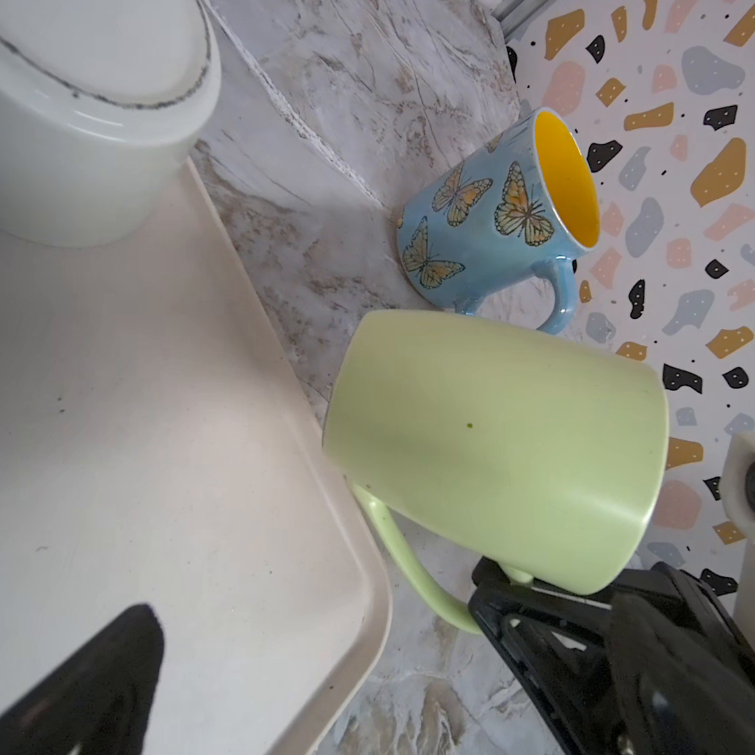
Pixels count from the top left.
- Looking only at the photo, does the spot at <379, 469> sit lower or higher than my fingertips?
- higher
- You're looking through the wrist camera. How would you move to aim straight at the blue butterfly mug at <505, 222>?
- 7 cm right, 4 cm up
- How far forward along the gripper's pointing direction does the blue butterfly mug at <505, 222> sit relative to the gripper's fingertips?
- 20 cm
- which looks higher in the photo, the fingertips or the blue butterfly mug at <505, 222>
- the blue butterfly mug at <505, 222>
